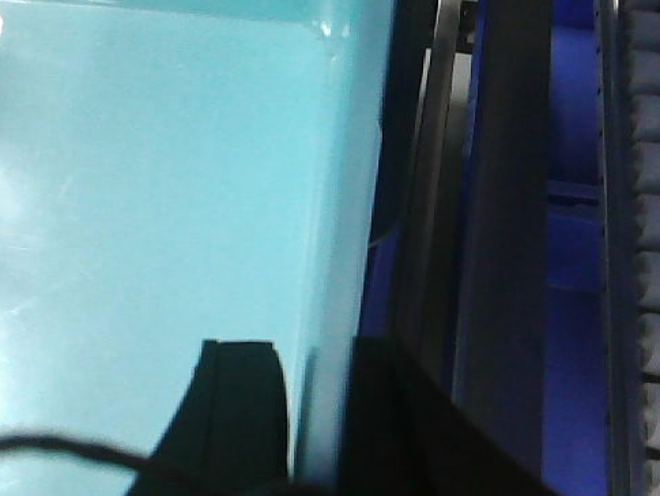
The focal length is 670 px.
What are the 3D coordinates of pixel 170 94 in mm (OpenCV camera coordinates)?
(-51, -49, 210)

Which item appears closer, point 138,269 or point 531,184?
point 138,269

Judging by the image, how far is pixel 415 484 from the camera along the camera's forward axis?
0.077 metres

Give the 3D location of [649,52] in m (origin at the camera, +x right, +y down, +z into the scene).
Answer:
(0.209, -0.128, 0.446)

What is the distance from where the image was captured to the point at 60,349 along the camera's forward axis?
0.684 ft

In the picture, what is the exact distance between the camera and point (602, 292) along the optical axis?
1.266 feet

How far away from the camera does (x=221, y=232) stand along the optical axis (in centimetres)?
21.2

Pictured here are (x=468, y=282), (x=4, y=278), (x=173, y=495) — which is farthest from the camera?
(x=468, y=282)

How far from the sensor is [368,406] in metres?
0.090

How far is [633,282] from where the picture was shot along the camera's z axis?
0.366 m

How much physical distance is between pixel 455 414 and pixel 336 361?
1.7 cm

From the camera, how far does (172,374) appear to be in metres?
0.211

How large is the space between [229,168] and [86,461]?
0.332ft

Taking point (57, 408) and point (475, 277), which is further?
point (475, 277)

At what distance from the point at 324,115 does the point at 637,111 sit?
10.98 inches

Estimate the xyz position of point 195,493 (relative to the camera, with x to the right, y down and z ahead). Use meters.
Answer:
(-0.014, 0.025, 0.070)

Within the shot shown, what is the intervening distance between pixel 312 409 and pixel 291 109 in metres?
0.149

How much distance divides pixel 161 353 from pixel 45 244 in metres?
0.049

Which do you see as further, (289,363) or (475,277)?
(475,277)

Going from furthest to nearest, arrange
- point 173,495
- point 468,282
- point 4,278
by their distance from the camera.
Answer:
point 468,282 > point 4,278 > point 173,495

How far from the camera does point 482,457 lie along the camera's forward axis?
8.1 centimetres

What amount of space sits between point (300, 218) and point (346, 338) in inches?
5.04

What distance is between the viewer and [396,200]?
0.304 meters
